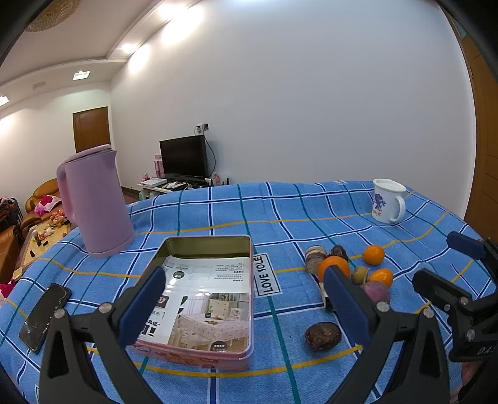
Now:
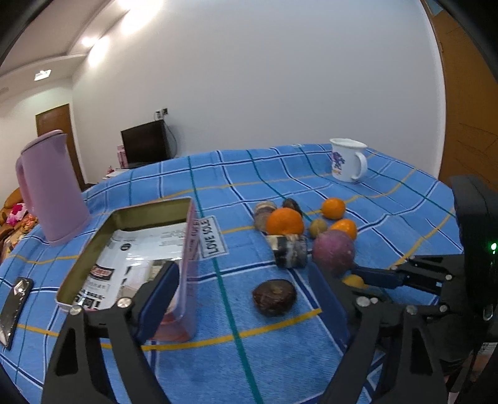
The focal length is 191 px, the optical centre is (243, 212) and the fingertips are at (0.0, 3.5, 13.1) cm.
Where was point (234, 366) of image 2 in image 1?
[285, 391]
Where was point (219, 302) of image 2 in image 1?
[274, 338]
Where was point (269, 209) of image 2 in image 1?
[320, 255]
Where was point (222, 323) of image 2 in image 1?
[277, 356]
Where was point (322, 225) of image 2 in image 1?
[364, 272]
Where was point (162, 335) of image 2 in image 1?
[224, 366]
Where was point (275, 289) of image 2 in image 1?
[325, 331]
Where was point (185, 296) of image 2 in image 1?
[253, 336]
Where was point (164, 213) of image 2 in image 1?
[219, 245]
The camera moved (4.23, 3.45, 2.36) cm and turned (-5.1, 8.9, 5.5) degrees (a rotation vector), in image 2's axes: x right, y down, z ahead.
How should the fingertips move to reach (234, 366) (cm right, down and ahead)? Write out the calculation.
Same point in image 1: (285, 391)
Lens distortion: too large to triangulate
Depth ≈ 11.2 cm
Right of the camera ≈ -0.7 cm
Down from the camera ≈ 11.9 cm
Offset = (right, down, depth) - fingertips = (-0.7, 11.9, 11.2) - (0.0, 3.5, 13.1) = (-0.7, 8.4, -1.9) cm
Would closing now pinch that exact spot? no
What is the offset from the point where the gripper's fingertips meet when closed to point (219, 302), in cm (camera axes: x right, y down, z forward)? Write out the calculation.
Same point in image 1: (274, 338)
Lens distortion: too large to triangulate
Depth ≈ 17.1 cm
Right of the camera ≈ -2.4 cm
Down from the camera ≈ 8.8 cm
Offset = (right, down, depth) - fingertips = (-2.4, 8.8, 17.1) - (0.0, 3.5, 13.1) = (-2.4, 5.3, 4.0) cm
Would closing now pinch that exact spot? no
